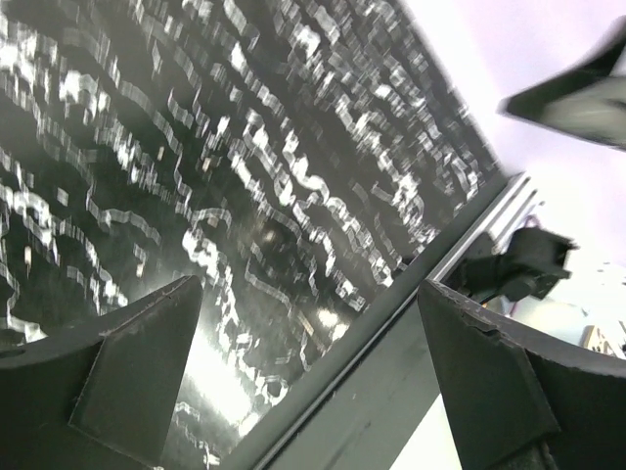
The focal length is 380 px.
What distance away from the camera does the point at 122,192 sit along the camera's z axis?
0.376m

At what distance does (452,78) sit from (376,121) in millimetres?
244

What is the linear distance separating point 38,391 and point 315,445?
41.3 centimetres

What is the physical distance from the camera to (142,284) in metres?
0.368

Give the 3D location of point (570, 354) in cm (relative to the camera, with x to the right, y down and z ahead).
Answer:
(5.3, 2.4, 7.8)

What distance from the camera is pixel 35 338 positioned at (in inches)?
12.48

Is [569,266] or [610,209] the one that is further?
[610,209]

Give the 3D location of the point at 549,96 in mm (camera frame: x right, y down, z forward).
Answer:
(199, -121, 320)

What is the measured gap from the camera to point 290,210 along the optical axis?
0.471 m

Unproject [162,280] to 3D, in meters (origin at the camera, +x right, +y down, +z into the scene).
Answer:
(-0.151, 0.042, 0.378)

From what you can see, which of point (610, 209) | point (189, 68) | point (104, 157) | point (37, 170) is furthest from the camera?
point (610, 209)

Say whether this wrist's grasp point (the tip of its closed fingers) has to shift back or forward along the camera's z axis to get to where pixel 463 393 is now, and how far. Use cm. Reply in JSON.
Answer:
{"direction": "back", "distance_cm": 4.0}

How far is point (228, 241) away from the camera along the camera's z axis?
0.422 meters

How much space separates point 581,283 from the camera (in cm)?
45.6

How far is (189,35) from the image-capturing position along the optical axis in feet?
1.484

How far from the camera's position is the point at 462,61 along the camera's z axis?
2.338ft

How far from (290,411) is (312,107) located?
1.268 feet

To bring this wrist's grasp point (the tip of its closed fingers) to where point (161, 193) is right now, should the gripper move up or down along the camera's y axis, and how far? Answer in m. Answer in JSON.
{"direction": "up", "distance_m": 0.066}

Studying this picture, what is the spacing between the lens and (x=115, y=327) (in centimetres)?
9.1

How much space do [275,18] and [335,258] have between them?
0.344 m

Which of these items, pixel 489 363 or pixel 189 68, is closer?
pixel 489 363

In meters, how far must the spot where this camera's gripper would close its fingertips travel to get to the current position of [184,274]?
0.275

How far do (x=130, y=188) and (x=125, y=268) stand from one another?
0.267ft

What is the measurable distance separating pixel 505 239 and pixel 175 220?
0.566 m

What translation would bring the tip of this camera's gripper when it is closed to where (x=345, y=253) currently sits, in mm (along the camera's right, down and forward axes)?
(43, 0, 350)

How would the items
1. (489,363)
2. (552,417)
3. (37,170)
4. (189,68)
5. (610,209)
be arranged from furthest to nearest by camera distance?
1. (610,209)
2. (189,68)
3. (37,170)
4. (489,363)
5. (552,417)
